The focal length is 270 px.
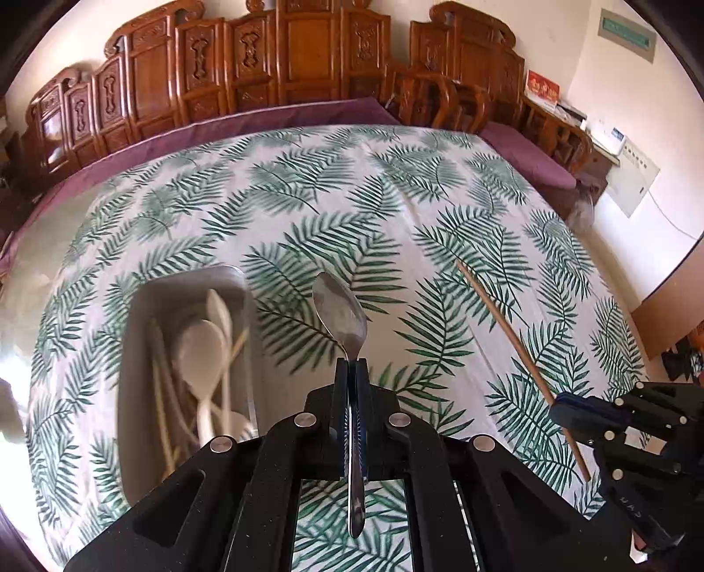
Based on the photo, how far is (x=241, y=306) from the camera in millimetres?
250

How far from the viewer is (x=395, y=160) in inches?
17.15

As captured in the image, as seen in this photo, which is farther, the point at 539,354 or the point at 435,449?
the point at 539,354

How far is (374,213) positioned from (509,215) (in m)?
0.239

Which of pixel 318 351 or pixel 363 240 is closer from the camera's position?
pixel 318 351

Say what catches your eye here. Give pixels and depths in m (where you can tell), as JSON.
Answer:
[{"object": "grey utensil tray", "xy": [131, 396], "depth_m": 0.158}, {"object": "metal spoon", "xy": [339, 313]}]

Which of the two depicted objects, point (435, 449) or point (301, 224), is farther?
point (301, 224)

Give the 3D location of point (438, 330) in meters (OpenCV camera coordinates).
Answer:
(0.086, 0.030, 0.258)

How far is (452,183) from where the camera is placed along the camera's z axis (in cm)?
41.3

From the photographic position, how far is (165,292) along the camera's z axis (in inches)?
8.38

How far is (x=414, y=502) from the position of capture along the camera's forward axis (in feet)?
0.156

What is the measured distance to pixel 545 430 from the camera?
0.201m

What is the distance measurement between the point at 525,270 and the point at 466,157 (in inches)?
12.42

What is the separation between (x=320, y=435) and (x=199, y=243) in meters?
0.310

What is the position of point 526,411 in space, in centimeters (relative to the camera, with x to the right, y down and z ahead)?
(17.5, 11.2, 21.3)

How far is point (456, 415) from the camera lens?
21.2 centimetres

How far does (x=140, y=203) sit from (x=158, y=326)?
295 millimetres

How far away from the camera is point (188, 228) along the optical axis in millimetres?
313
